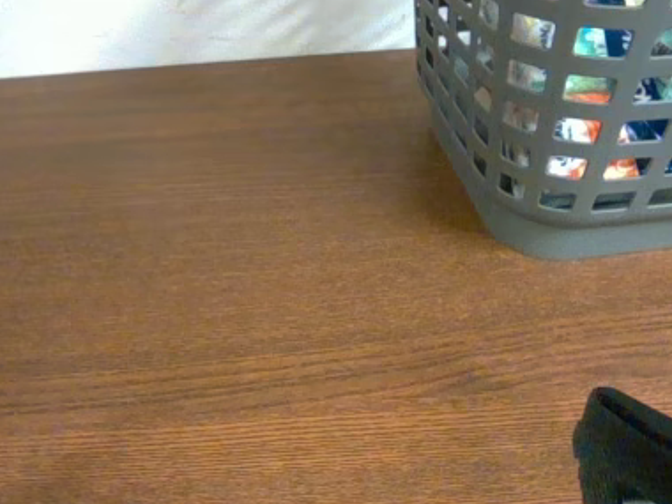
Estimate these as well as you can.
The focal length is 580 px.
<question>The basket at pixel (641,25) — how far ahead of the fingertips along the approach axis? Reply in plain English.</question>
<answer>Along the tool axis, the basket at pixel (641,25) sits beyond the tool tip by 7.0 in.</answer>
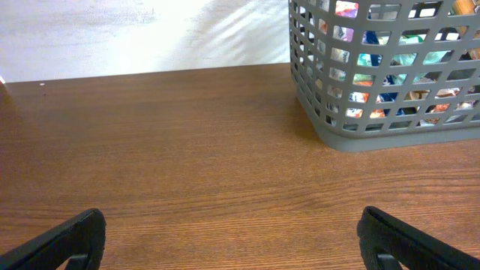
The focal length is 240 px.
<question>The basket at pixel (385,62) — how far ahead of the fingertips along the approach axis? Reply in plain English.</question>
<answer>Along the tool axis, the basket at pixel (385,62) sits beyond the tool tip by 7.1 in.</answer>
